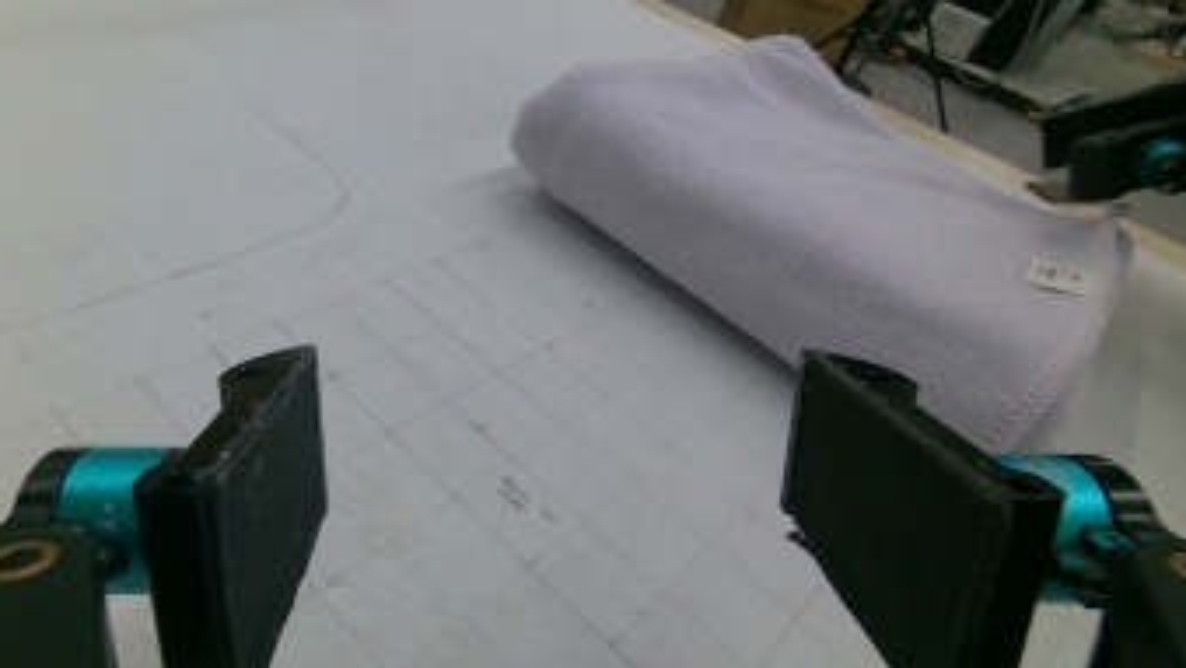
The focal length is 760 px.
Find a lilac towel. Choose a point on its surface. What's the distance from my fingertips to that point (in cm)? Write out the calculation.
Where the fingertips would meet: pixel (547, 413), depth ≈ 11.4 cm
Lilac towel: pixel (841, 239), depth ≈ 22.2 cm
Ahead = object depth - fingertip depth = 22.2 - 11.4 = 10.8 cm
Right of the fingertips ≈ 9.5 cm
Down from the fingertips ≈ -4.4 cm
Total distance = √(ahead² + right² + down²) = √(10.8² + 9.5² + (-4.4)²) = 15.0 cm
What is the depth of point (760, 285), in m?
0.23
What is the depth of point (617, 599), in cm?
16.5
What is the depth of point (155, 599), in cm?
6.9
